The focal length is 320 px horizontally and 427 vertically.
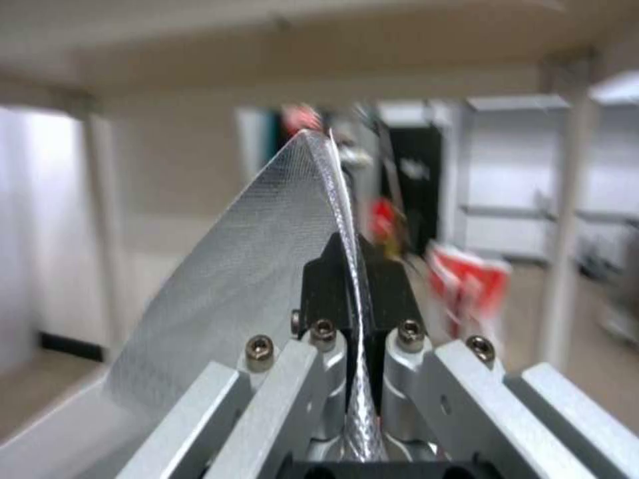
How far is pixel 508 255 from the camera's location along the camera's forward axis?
2543 mm

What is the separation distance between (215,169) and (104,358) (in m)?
0.736

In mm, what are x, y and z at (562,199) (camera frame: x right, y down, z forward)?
(450, -60, 599)

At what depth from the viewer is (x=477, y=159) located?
2.541 m

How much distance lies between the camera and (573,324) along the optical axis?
1560mm

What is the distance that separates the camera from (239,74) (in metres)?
0.668

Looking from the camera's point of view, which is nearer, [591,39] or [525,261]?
[591,39]

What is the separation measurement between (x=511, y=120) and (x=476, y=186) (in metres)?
0.436

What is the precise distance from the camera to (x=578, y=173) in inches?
22.57

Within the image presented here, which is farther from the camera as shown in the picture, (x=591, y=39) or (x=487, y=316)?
(x=487, y=316)

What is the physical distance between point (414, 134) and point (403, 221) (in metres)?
0.534

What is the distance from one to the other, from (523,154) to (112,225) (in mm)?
2656

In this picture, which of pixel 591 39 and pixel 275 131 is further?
pixel 275 131

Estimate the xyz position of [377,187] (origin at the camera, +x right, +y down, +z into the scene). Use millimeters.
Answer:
(466, -338, 2713)

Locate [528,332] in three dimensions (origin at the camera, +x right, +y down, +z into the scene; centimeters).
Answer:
(94.3, 31.2, 146.6)

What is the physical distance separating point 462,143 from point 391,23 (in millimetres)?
2311

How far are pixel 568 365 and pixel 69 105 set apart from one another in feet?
5.866

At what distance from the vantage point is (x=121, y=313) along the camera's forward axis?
108.3 centimetres

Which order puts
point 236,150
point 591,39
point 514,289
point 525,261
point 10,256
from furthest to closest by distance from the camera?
point 525,261, point 514,289, point 10,256, point 236,150, point 591,39

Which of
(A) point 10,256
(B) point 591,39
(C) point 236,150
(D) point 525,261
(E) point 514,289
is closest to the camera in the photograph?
(B) point 591,39

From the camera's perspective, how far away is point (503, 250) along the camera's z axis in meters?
2.554

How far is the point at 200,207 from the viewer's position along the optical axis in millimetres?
970

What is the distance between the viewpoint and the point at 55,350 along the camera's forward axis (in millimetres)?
1243
